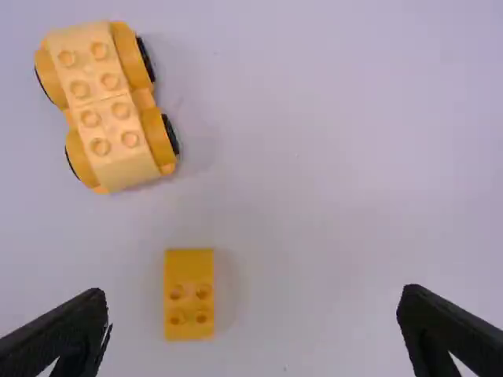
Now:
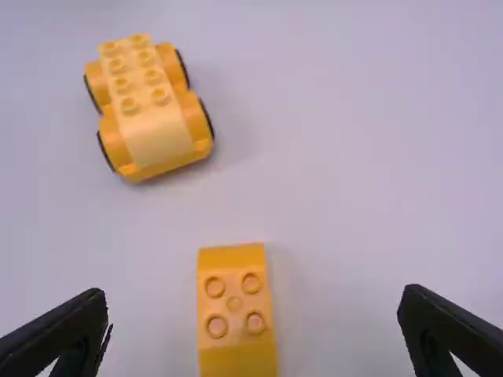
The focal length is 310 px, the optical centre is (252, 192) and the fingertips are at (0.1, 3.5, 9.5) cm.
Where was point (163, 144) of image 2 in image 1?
[130, 173]
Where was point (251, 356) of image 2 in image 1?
[198, 331]
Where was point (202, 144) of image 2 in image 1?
[167, 168]
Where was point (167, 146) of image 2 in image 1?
[134, 174]
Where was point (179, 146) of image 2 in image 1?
[145, 173]
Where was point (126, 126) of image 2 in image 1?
[92, 152]
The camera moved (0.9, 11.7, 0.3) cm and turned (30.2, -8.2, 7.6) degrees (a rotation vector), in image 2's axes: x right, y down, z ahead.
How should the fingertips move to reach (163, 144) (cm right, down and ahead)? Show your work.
In image 1: (130, 173)
Lens distortion: small
Corrected for the turn = (130, 173) rotated by (-30.2, 8.2, -7.6) degrees = (178, 360)
Shift in y = 360 - 144 = 216 px
Pixels from centre = 360 - 192 = 168 px
Depth = (focal length * move down - pixels from centre * move ahead) / shift = (310 * 11.7 - 168 * 0.3) / 216 = (3627 - 50.4) / 216 = 3576.6 / 216 = 16.6 cm
Right of the camera = (x - centre x) * depth / focal length = (163 - 252) * 16.6 / 310 = -4.8 cm
Down from the camera = (y - centre y) * depth / focal length = (144 - 192) * 16.6 / 310 = -2.6 cm
From the fingertips = (right, down, depth) - fingertips = (-4.8, -2.6, 16.6) - (0.1, 3.5, 9.5) = (-4.9, -6.1, 7.1) cm
Between the fingers? no
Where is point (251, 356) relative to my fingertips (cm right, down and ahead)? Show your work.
In image 1: (198, 331)
Lens distortion: small
Corrected for the turn = (198, 331) rotated by (-30.2, 8.2, -7.6) degrees = (271, 626)
Shift in y = 626 - 356 = 270 px
Pixels from centre = 626 - 192 = 434 px
Depth = (focal length * move down - pixels from centre * move ahead) / shift = (310 * 11.7 - 434 * 0.3) / 270 = (3627 - 130.2) / 270 = 3496.8 / 270 = 13.0 cm
Right of the camera = (x - centre x) * depth / focal length = (251 - 252) * 13.0 / 310 = 0.0 cm
Down from the camera = (y - centre y) * depth / focal length = (356 - 192) * 13.0 / 310 = 6.9 cm
From the fingertips = (right, down, depth) - fingertips = (0.0, 6.9, 13.0) - (0.1, 3.5, 9.5) = (-0.1, 3.4, 3.5) cm
Between the fingers? no
